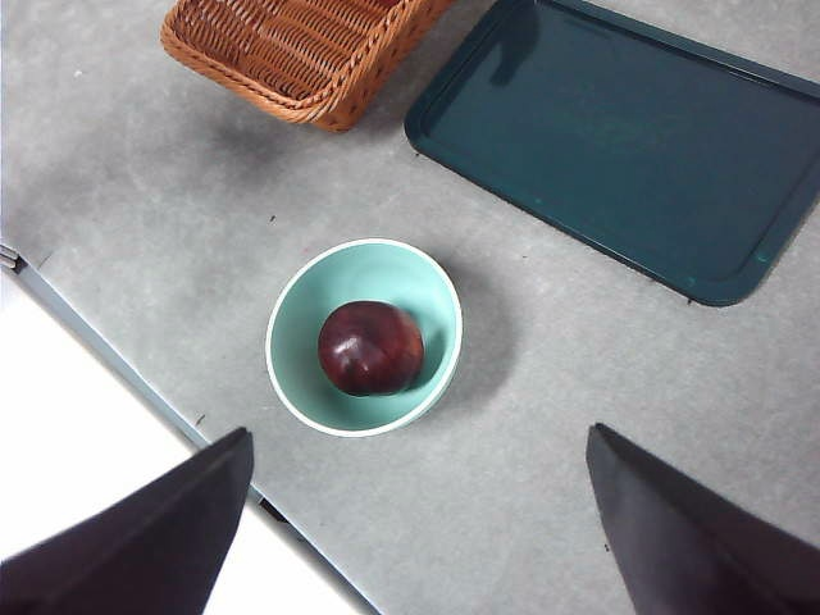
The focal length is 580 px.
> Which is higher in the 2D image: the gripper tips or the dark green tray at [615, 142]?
the dark green tray at [615, 142]
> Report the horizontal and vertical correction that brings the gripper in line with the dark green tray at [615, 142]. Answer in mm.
right by 131; up by 33
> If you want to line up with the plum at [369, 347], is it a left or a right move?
left
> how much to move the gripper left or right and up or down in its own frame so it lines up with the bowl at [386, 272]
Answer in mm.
left by 23; down by 44
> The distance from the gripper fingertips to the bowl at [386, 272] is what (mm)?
259
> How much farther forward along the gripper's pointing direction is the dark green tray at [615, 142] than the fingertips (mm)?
300
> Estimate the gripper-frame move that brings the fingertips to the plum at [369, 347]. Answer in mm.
left by 29; down by 68; forward by 192
